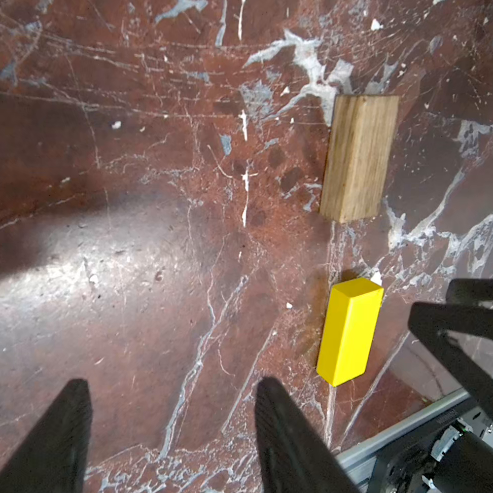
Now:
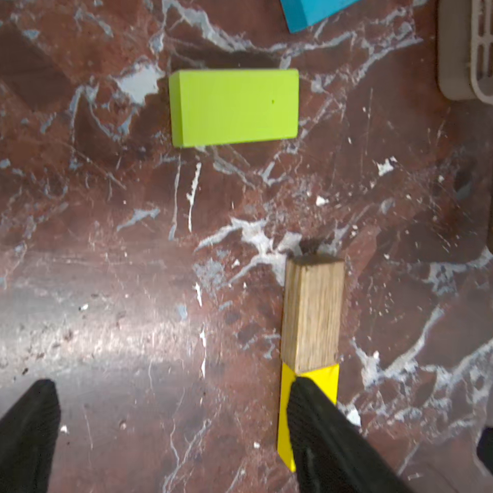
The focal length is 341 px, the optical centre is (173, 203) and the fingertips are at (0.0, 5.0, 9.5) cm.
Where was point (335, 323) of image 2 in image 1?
[382, 169]
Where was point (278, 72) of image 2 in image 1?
out of view
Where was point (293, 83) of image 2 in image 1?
out of view
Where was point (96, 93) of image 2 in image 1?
out of view
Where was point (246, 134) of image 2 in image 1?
out of view
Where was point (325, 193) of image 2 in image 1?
[381, 16]
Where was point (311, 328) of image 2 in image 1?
[360, 172]
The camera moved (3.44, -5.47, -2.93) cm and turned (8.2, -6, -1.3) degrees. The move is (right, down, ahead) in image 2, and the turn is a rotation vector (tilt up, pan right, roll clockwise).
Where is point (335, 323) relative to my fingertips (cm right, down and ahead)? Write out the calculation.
In image 1: (382, 169)
Lens distortion: small, but non-square pixels can throw off triangulation
Depth by eye ≈ 19.4 cm
Right of the camera ≈ 9.2 cm
Down from the camera ≈ 6.4 cm
Offset = (right, down, depth) - fingertips = (9.2, 6.4, 19.4) - (0.0, 5.0, 9.5) = (9.2, 1.4, 9.9) cm
Would the fingertips close on that exact spot? no
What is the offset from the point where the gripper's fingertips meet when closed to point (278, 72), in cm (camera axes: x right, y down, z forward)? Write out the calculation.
In image 1: out of view, so can't triangulate
Depth by eye ≈ 16.0 cm
Right of the camera ≈ 4.9 cm
Down from the camera ≈ -5.8 cm
Offset = (right, down, depth) - fingertips = (4.9, -5.8, 16.0) - (0.0, 5.0, 9.5) = (4.9, -10.8, 6.5) cm
Would the fingertips close on that exact spot? no
